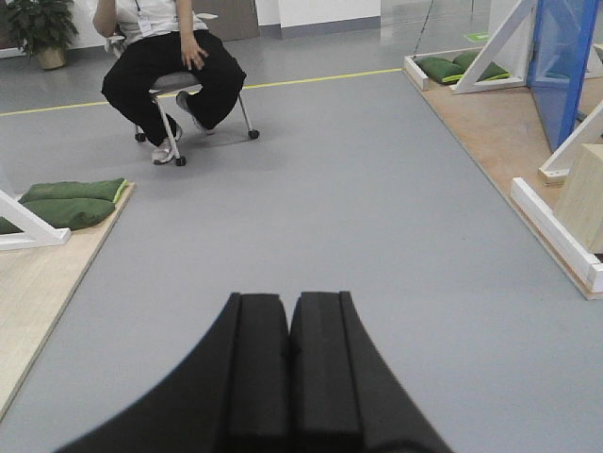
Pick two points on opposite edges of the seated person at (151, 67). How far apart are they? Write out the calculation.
Real size ≈ 57.7 cm
Edge pixels: (107, 101), (207, 26)
Apparent size = √((207 − 107)² + (101 − 26)²) = 125 px
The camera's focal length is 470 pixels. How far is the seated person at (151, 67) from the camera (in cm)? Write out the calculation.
Depth = focal length × real size ÷ apparent size = 470 × 57.7 ÷ 125 = 217.0 cm
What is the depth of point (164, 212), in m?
1.97
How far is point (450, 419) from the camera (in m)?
1.03
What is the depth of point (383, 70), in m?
3.33
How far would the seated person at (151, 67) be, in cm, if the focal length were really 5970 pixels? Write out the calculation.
Depth = focal length × real size ÷ apparent size = 5970 × 57.7 ÷ 125 = 2755.8 cm
